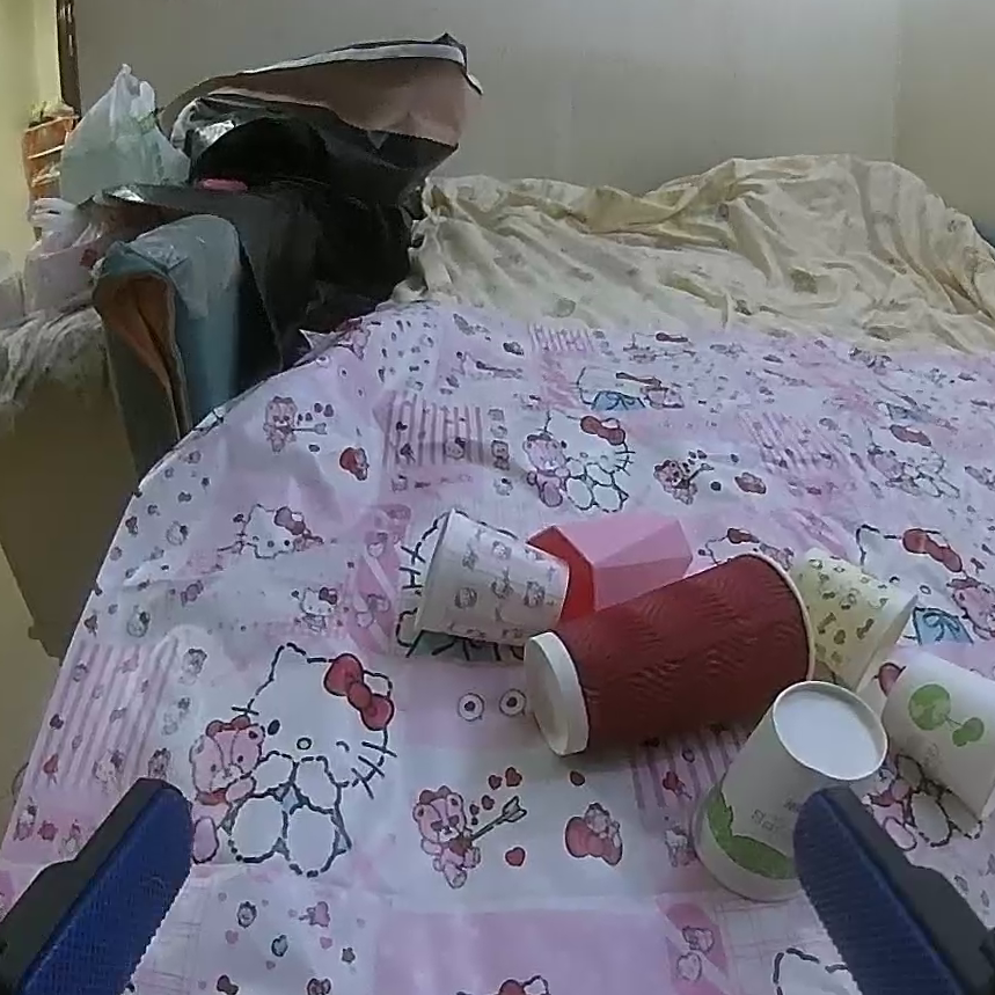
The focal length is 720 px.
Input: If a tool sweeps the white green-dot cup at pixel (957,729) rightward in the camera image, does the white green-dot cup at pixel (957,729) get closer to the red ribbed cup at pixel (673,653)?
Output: no
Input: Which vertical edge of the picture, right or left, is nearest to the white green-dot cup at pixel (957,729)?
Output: right
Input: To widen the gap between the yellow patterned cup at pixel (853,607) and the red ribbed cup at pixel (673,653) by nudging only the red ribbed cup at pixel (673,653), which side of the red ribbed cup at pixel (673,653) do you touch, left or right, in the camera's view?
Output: right
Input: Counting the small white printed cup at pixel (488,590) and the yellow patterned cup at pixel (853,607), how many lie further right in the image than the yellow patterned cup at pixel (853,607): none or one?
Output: none
